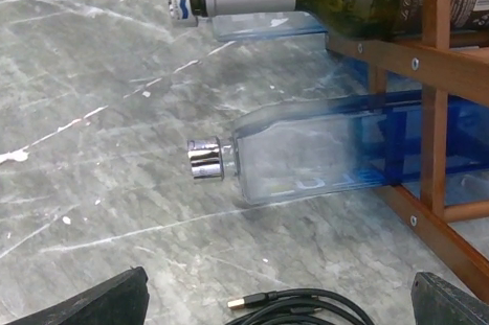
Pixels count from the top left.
Which way should the wine bottle at pixel (365, 6) slide to reach the nearer side edge of the photo, right or left?

right

If this photo were flipped horizontally, would the wine bottle at pixel (365, 6) appear on the right or left side of the gripper?

left

